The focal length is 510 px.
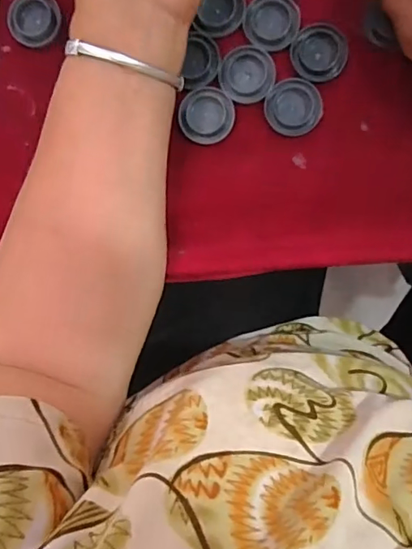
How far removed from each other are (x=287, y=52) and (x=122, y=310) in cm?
18.2

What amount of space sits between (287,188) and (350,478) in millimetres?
168

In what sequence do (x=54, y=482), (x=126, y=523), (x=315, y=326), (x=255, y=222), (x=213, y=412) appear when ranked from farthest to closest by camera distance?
(x=315, y=326)
(x=255, y=222)
(x=213, y=412)
(x=54, y=482)
(x=126, y=523)

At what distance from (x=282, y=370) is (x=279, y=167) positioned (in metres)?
0.123

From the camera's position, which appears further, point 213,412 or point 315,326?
point 315,326

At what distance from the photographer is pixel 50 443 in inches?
9.55

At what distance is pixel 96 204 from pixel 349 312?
85.1cm

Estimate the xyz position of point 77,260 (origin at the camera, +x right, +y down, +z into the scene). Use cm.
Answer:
(-6.6, -0.7, 26.5)

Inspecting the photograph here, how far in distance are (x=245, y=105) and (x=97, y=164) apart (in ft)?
0.339

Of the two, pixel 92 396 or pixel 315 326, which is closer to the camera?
pixel 92 396

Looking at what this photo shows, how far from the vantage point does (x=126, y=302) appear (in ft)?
0.936

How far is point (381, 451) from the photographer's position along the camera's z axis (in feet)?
0.819

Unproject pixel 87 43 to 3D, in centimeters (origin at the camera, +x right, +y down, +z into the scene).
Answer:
(-5.8, -11.3, 25.1)

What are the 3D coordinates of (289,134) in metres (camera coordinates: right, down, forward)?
(0.052, -0.086, 0.307)

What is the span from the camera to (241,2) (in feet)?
1.006

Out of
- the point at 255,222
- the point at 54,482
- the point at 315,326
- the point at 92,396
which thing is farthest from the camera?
the point at 315,326

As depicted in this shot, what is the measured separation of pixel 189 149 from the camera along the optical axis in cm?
31.4

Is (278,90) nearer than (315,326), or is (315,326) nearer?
(278,90)

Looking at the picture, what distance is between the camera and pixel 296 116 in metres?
0.304

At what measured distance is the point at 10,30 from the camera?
0.330 meters

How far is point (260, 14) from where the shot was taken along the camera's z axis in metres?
0.305

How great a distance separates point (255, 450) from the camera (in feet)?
0.796

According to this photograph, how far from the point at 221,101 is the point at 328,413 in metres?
0.193
